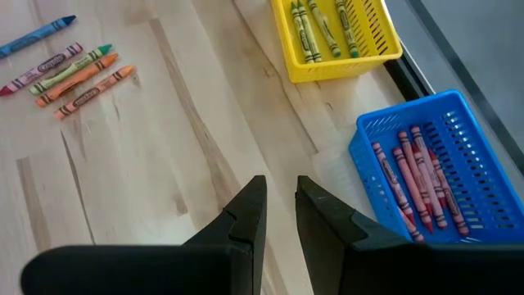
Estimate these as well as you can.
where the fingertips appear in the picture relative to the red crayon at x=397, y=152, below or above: Below.
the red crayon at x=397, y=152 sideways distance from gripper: 13.6 cm right.
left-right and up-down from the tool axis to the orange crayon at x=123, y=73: 15.7 cm left and 2.9 cm up.
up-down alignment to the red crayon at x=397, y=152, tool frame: 5.0 cm down.
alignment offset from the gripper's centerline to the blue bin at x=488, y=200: 20.2 cm right and 7.8 cm down.
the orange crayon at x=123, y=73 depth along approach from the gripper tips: 19.5 cm.
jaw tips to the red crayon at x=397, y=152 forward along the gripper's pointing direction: 16.7 cm.
